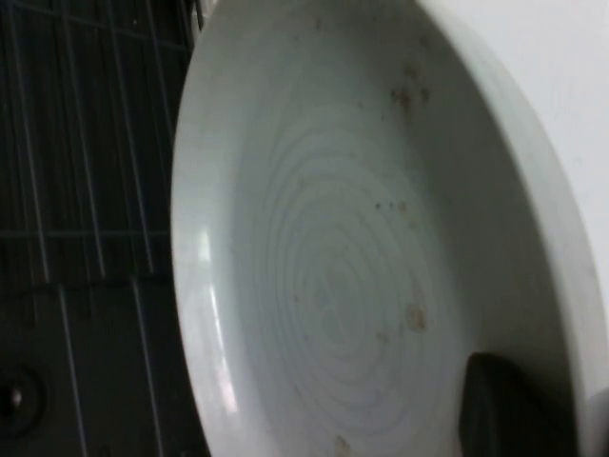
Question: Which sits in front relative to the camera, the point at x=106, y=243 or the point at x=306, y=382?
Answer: the point at x=306, y=382

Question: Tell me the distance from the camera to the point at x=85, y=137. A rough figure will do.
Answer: roughly 36 cm

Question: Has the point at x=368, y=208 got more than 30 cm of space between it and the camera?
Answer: no

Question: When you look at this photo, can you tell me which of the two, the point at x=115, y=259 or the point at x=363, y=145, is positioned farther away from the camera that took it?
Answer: the point at x=115, y=259

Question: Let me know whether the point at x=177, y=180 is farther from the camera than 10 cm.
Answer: yes

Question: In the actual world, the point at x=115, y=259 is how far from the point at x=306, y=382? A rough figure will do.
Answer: roughly 20 cm

